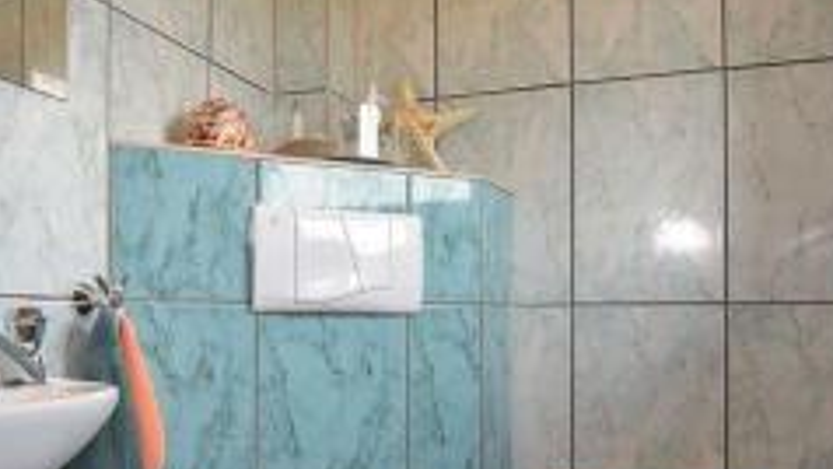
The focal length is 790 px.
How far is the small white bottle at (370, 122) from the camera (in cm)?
162.1
